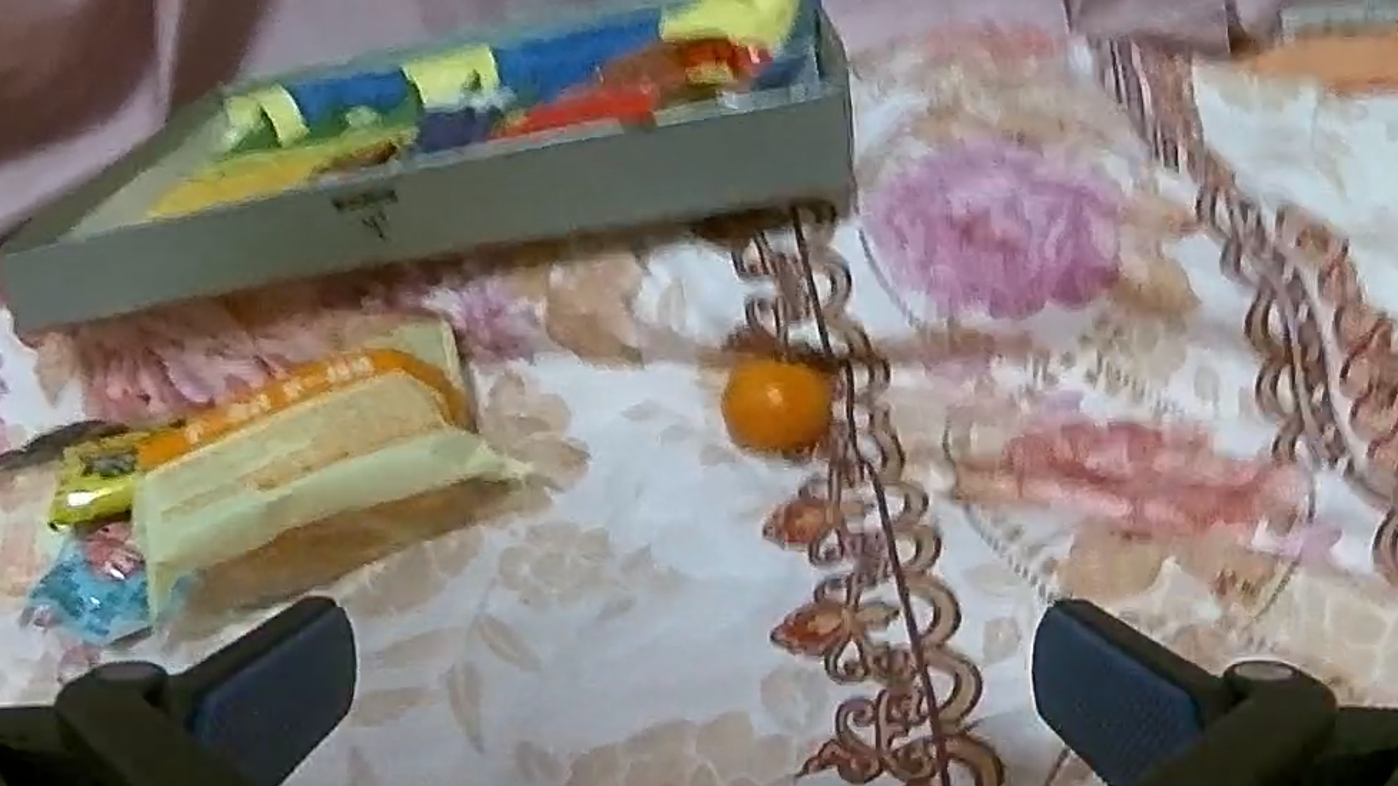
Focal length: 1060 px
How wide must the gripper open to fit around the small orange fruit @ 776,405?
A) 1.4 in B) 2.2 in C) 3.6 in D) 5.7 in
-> A
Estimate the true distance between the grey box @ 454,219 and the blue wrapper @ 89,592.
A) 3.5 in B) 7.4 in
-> B
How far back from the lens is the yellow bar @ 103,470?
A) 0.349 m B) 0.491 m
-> A
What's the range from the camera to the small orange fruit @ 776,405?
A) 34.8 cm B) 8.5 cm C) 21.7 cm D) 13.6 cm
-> A
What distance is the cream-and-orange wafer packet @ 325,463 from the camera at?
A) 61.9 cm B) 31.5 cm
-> B
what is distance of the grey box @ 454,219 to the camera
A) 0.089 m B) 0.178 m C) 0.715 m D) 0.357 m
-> D
